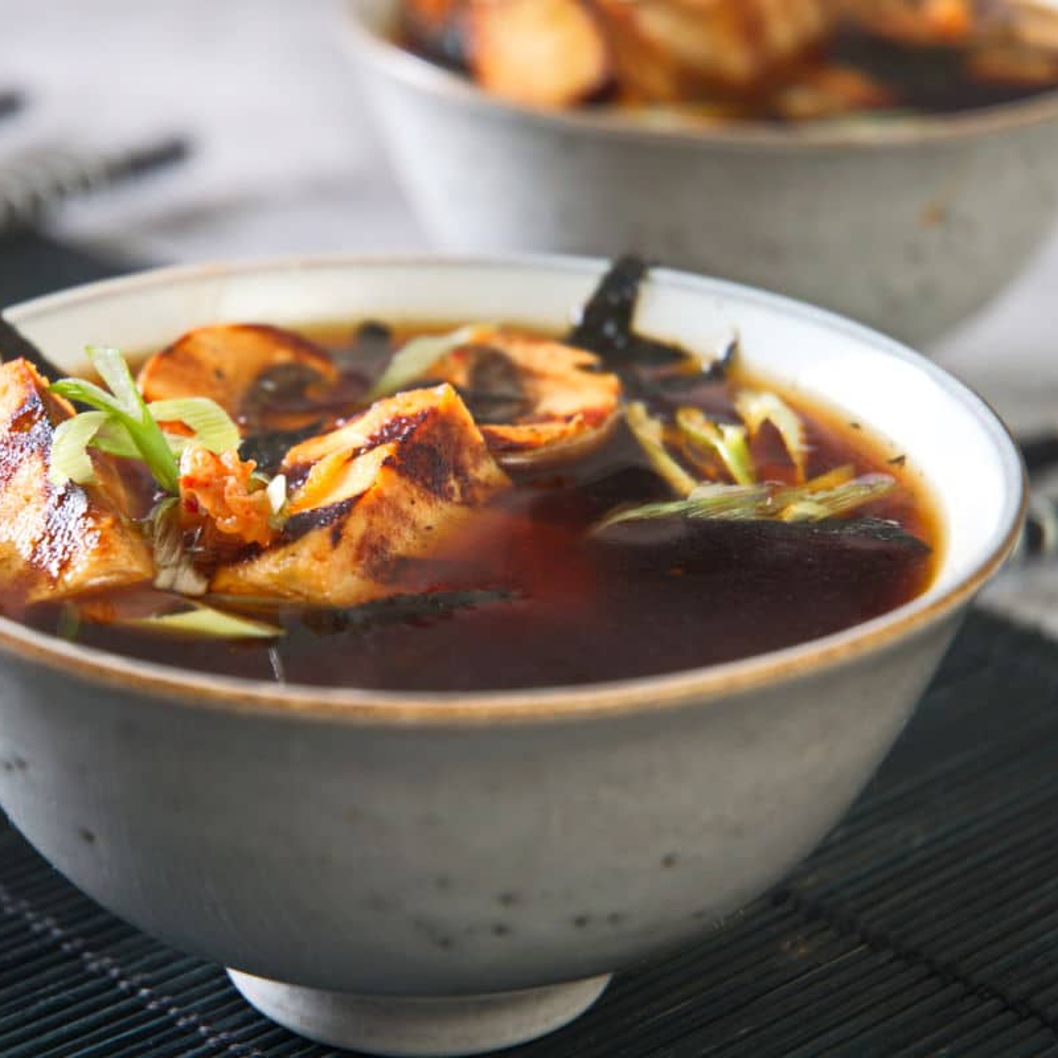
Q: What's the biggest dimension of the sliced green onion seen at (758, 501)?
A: ~3.7 centimeters
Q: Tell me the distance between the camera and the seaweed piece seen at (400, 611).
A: ~32.3 centimeters
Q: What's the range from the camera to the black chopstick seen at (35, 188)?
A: ~60.9 centimeters
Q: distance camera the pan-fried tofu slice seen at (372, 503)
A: ~33.0 centimeters
